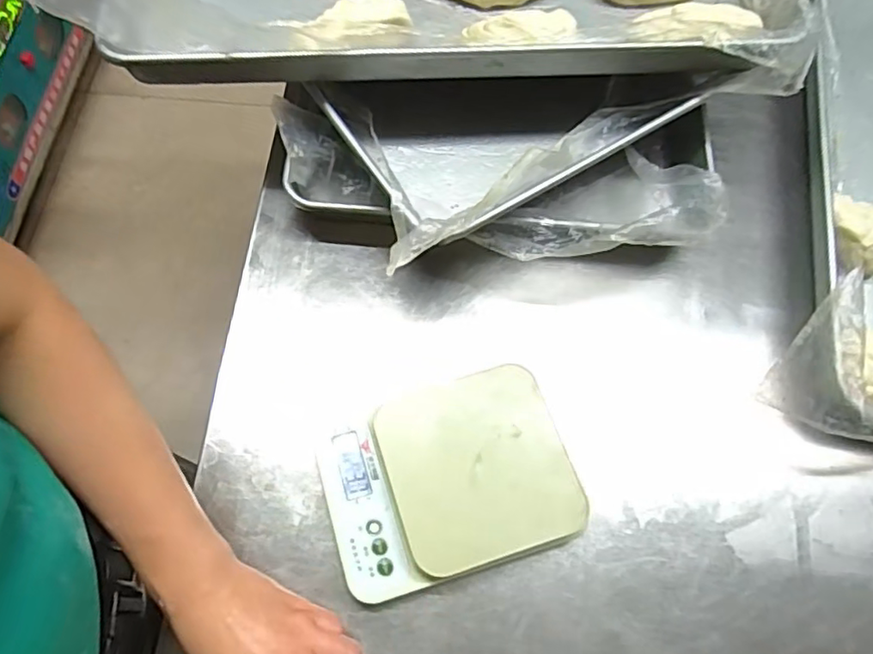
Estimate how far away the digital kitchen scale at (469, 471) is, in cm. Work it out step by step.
Edges: (328, 519), (561, 438)
Physical size ≈ 19.6 cm
Apparent size = √((561 - 328)² + (519 - 438)²) = 247 px
Focal length ≈ 600 px
Distance = focal length × physical size / apparent size = 600 × 19.6 / 247 = 47.6 cm
